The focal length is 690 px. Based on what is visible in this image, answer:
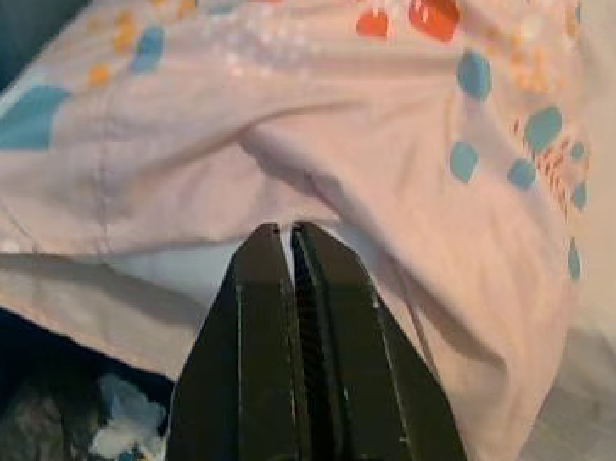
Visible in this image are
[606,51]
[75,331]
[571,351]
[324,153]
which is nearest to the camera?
[324,153]

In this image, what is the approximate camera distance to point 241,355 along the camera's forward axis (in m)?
0.08

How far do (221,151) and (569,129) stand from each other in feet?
0.71

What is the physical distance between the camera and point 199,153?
0.35 metres

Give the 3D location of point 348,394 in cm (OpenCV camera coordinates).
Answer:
(0.4, 1.7, 7.5)

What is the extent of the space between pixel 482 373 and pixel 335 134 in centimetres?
14.4

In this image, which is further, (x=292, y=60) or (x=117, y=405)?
(x=117, y=405)

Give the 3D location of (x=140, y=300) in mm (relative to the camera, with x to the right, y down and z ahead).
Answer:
(-97, 41, 397)

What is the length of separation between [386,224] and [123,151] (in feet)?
0.46

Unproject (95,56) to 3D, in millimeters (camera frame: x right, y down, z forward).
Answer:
(-119, -98, 373)

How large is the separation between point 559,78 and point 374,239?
169mm

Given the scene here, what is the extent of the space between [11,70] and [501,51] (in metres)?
0.32

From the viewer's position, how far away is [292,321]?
0.08 metres

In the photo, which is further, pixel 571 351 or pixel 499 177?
pixel 571 351

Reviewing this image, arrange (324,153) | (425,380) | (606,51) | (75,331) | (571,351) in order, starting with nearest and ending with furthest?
(425,380) < (324,153) < (75,331) < (571,351) < (606,51)

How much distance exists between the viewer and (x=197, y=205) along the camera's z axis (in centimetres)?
35.7

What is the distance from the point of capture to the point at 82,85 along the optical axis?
14.24 inches

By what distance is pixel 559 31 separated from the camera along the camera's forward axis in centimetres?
46.9

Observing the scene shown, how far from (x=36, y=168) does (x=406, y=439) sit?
321mm

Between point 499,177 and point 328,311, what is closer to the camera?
point 328,311

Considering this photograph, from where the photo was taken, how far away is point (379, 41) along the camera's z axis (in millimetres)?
390

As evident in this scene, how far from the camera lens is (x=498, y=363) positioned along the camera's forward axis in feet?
1.22

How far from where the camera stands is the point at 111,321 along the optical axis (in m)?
0.40
